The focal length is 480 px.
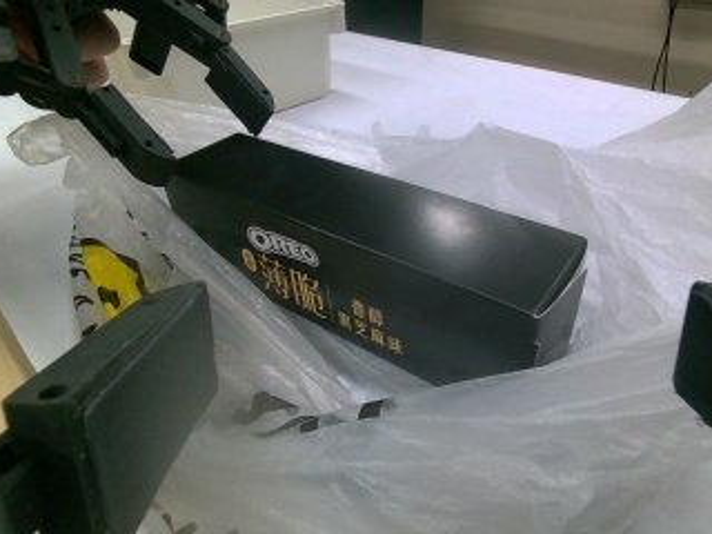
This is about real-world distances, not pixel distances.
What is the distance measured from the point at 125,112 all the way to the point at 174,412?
0.551ft

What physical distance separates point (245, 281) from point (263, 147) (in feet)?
0.214

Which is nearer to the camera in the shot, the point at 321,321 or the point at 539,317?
the point at 539,317

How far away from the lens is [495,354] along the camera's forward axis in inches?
6.16

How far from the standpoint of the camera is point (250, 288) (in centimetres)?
22.0

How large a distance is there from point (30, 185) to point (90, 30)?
0.574 feet

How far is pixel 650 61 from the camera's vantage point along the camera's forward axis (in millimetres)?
1279

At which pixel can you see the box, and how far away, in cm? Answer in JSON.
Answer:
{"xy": [374, 277], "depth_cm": 17.2}

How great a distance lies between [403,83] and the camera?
48.7cm

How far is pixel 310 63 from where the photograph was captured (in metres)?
0.433

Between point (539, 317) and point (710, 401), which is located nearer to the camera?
point (710, 401)

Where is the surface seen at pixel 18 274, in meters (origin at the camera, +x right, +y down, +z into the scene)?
(-0.181, 0.004, 0.276)

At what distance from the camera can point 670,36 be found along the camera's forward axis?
1.217 m

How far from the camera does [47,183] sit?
364 millimetres

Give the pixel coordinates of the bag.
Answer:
(708, 201)

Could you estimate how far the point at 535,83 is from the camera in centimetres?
46.0

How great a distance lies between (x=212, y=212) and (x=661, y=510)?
0.204 meters

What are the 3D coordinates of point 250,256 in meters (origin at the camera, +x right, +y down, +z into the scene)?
(-0.045, -0.004, 0.215)

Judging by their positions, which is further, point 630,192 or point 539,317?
point 630,192
